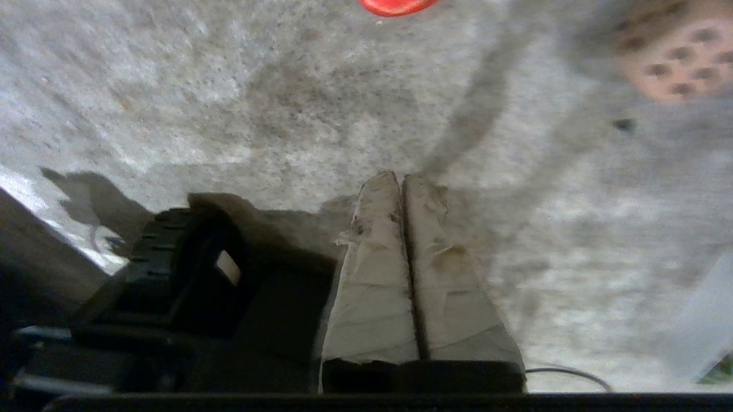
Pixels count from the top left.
Seen from the camera, of the spot at pixel column 367, row 86 and the spot at pixel column 672, row 60 the further one is the spot at pixel column 367, row 86.
Of the spot at pixel column 406, row 56 and the spot at pixel column 537, row 351, the camera is farther from the spot at pixel column 537, row 351.
The spot at pixel column 655, row 244 and the spot at pixel column 367, row 86 sit about thirteen inches from each other.
Out of the spot at pixel column 288, row 88 and the spot at pixel column 655, row 244, the one further from the camera is the spot at pixel column 655, row 244.
In this image, the depth of the spot at pixel column 187, row 147 is roughly fifteen inches.
The real-world distance between the spot at pixel column 672, row 60 and the spot at pixel column 187, row 147 is approximately sixteen inches.
